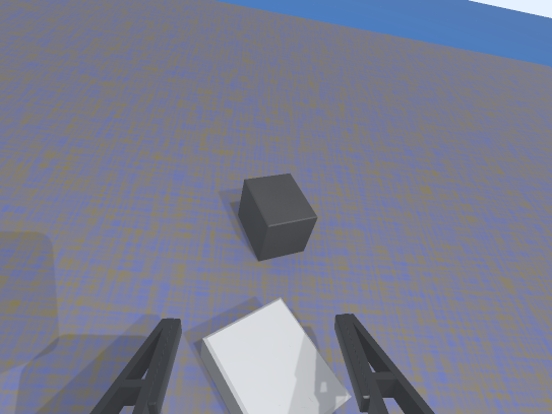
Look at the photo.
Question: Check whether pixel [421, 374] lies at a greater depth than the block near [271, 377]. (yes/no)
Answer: Yes

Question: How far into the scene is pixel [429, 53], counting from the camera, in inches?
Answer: The estimated depth of pixel [429, 53] from the camera is 17.8 in.

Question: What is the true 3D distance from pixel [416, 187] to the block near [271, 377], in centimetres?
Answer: Between pixel [416, 187] and the block near [271, 377], the distance is 17.7 cm.

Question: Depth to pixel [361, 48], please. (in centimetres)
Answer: Pixel [361, 48] sits 41.9 cm from the camera.

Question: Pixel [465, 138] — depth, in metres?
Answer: The distance between the lens and pixel [465, 138] is 0.314 m.

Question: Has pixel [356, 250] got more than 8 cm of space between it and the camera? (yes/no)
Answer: Yes

